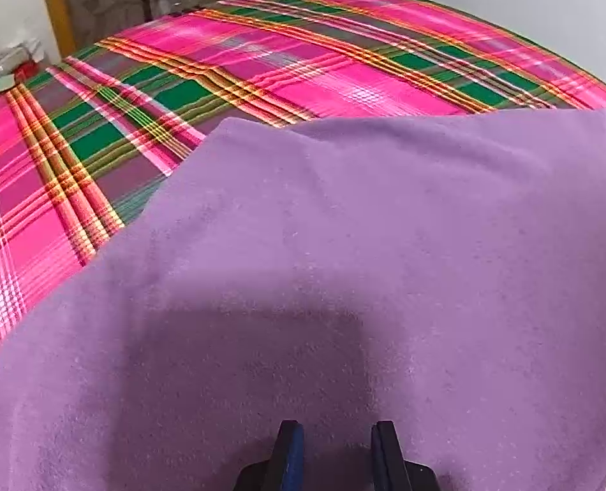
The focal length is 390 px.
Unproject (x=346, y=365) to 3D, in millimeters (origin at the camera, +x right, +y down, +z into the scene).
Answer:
(15, 42, 133)

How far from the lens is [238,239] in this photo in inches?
6.59

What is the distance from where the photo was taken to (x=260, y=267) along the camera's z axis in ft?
0.521

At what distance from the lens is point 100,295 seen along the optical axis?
145 mm

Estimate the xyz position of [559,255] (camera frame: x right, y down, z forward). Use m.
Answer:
(0.128, -0.001, 0.168)

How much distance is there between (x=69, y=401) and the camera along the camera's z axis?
11.9cm

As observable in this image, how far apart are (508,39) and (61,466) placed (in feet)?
2.013

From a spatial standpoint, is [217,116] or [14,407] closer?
[14,407]

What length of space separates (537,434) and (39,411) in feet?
0.621

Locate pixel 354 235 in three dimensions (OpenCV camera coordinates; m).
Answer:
(0.022, -0.005, 0.170)

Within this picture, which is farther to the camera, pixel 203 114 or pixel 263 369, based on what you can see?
pixel 203 114

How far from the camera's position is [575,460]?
0.343 ft

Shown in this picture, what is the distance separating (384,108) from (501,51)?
0.843ft

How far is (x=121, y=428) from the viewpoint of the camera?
0.115 meters

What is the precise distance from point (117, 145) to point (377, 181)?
184mm

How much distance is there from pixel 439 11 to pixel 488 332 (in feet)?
1.812

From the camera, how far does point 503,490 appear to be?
101mm

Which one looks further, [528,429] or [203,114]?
[203,114]

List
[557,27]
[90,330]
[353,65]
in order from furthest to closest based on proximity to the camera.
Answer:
1. [557,27]
2. [353,65]
3. [90,330]

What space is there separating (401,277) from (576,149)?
0.197 metres

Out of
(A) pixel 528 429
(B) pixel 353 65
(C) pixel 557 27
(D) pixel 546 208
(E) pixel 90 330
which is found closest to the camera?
(A) pixel 528 429

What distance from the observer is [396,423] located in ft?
0.393

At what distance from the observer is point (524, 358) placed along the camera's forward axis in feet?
0.438
